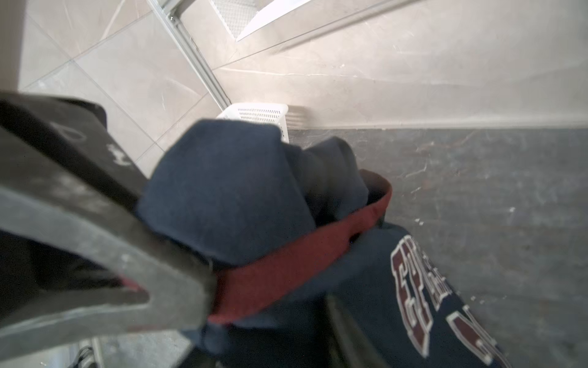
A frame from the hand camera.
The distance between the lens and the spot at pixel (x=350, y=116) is 55.0 cm.
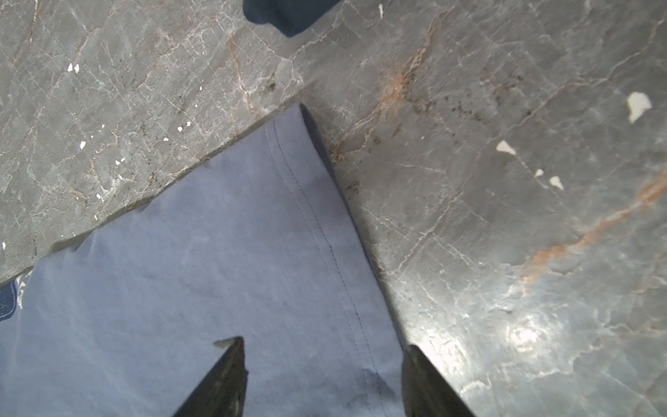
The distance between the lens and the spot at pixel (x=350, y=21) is 14.0 cm.
